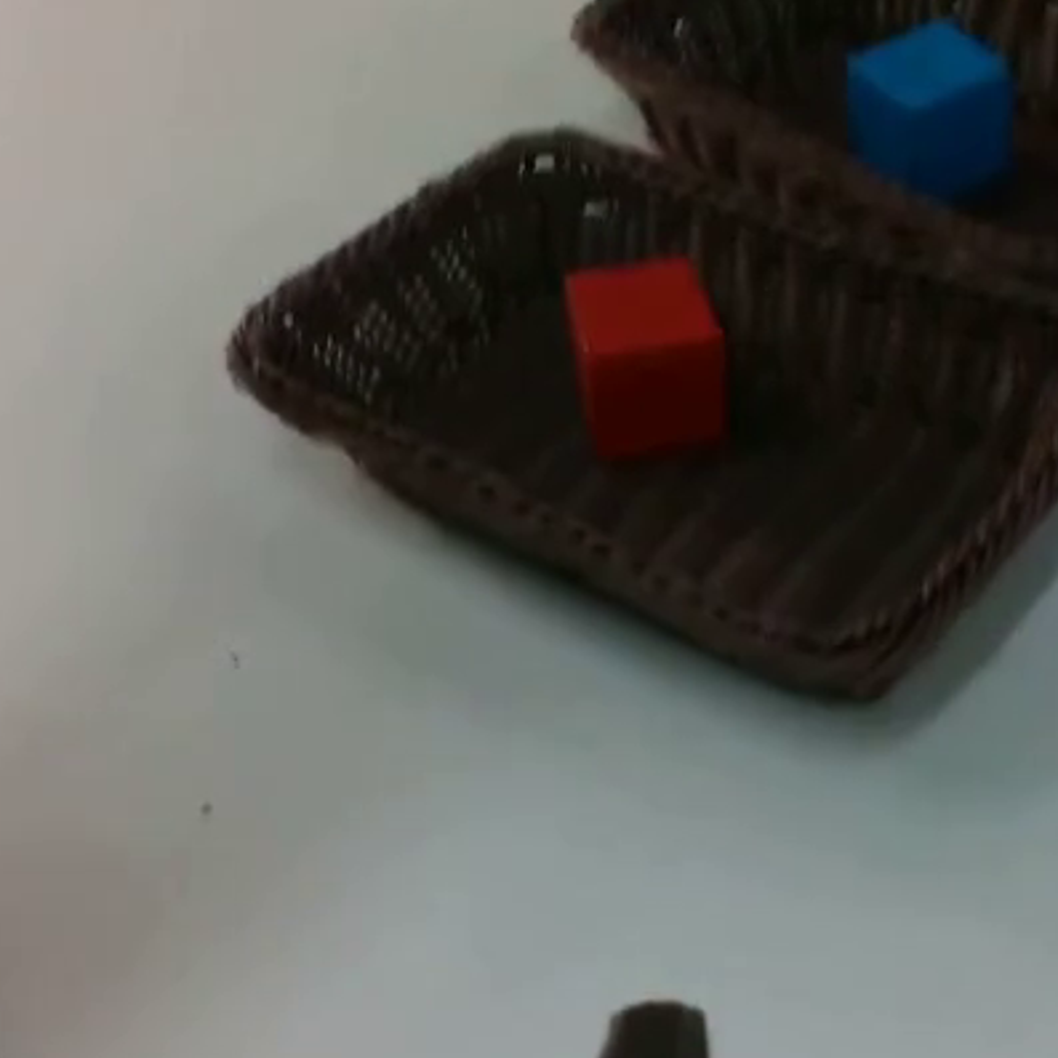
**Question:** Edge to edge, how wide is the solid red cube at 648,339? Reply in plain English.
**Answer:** The solid red cube at 648,339: about 5.1cm.

